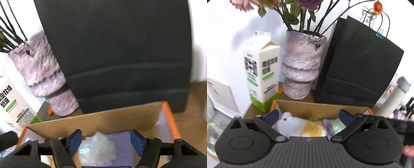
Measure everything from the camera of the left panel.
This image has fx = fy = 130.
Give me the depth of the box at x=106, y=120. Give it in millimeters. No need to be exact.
The depth is 235 mm.
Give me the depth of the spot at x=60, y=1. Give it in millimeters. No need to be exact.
The depth is 177 mm.
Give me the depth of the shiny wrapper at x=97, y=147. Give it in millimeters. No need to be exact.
The depth is 187 mm.
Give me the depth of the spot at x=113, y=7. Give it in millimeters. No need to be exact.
The depth is 172 mm.
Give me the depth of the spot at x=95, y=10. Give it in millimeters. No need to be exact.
The depth is 181 mm.
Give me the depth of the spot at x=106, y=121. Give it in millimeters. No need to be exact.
The depth is 237 mm.
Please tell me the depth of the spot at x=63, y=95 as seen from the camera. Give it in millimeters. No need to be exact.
Looks like 332 mm.
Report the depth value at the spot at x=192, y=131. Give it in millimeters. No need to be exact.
That's 199 mm.
